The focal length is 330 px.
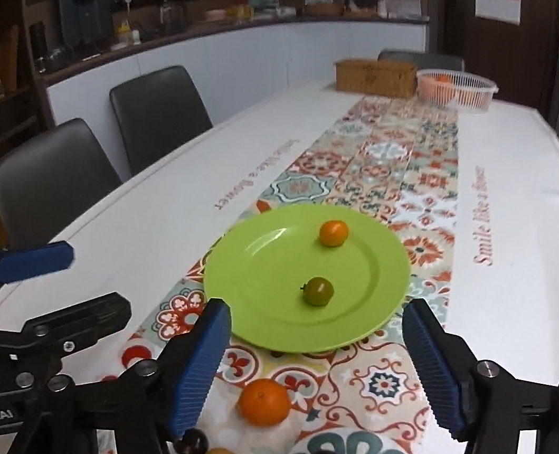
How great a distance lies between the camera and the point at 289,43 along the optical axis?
186.1 centimetres

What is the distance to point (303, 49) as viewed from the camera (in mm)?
1848

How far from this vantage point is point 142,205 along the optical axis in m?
0.526

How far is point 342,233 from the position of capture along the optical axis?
14.58 inches

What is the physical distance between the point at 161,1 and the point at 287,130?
1.390 meters

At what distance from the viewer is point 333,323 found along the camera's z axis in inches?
11.26

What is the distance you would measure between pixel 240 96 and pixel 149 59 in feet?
2.063

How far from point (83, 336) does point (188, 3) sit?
6.724ft

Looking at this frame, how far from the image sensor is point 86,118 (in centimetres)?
90.9

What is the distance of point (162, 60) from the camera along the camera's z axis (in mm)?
1124

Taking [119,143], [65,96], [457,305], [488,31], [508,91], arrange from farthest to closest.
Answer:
[508,91], [488,31], [119,143], [65,96], [457,305]

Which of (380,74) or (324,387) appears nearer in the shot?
(324,387)

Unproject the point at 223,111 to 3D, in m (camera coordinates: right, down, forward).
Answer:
(-0.287, -0.562, 1.518)

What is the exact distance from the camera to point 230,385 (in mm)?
258

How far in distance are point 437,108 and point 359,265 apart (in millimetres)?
694

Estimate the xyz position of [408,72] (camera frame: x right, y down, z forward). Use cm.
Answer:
(37.9, -46.7, 84.6)

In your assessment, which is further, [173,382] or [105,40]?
[105,40]

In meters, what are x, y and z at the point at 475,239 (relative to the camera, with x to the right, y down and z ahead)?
(0.250, 0.019, 0.363)

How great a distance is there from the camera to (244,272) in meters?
0.360

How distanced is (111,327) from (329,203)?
377 mm

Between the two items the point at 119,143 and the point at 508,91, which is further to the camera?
the point at 508,91

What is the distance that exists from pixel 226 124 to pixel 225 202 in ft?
1.265

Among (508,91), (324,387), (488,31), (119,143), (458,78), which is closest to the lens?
(324,387)
